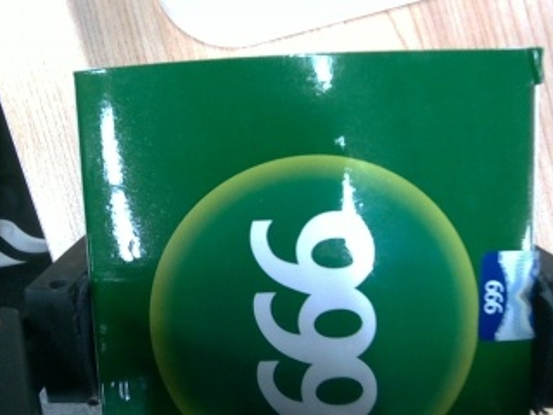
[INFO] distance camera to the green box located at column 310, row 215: 0.065 meters
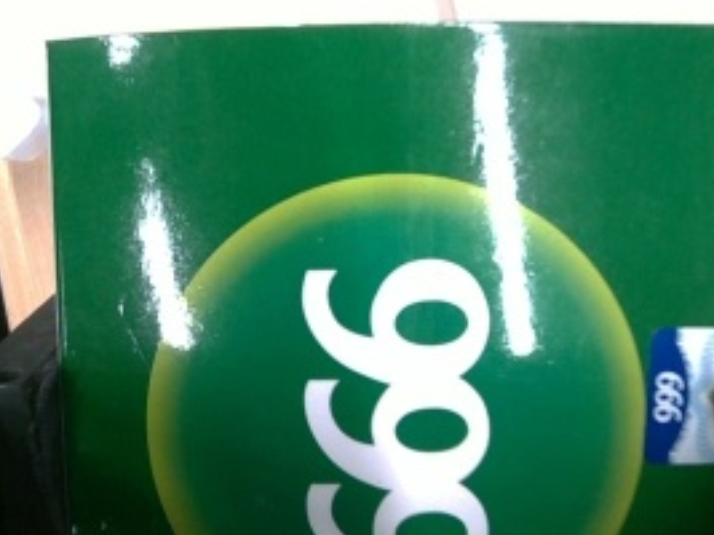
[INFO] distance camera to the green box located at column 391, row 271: 0.064 meters
